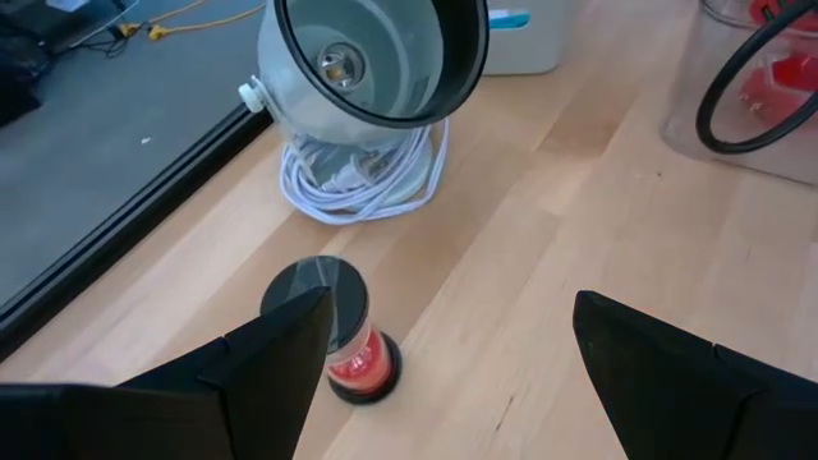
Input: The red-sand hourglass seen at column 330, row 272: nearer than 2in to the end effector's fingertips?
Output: no
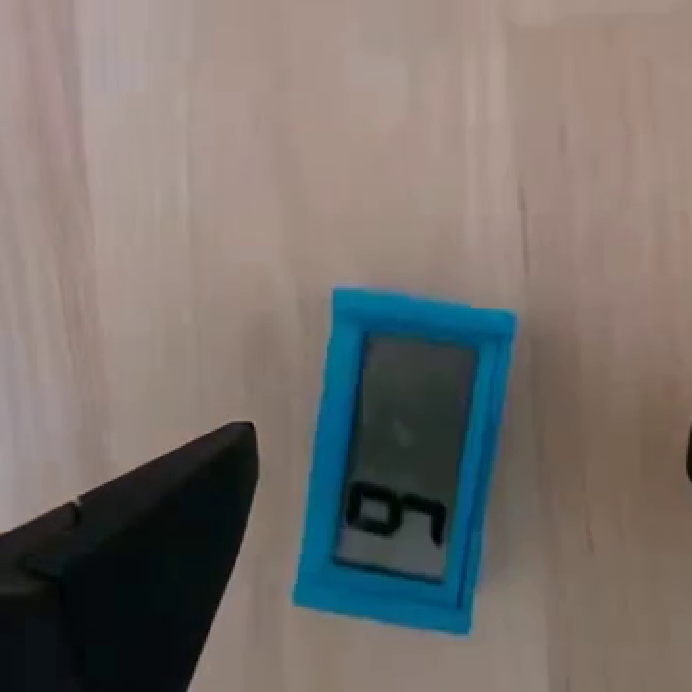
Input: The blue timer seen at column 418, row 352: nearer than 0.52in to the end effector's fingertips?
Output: no
